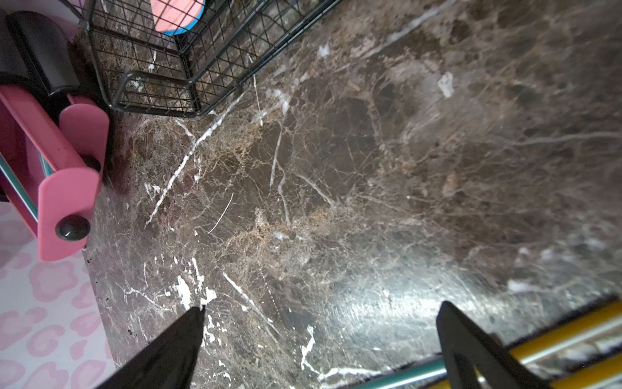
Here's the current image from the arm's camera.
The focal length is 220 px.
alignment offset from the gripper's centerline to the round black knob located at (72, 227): Left by 31.6 centimeters; down by 7.5 centimeters.
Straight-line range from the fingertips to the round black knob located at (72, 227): 36.8 centimeters.
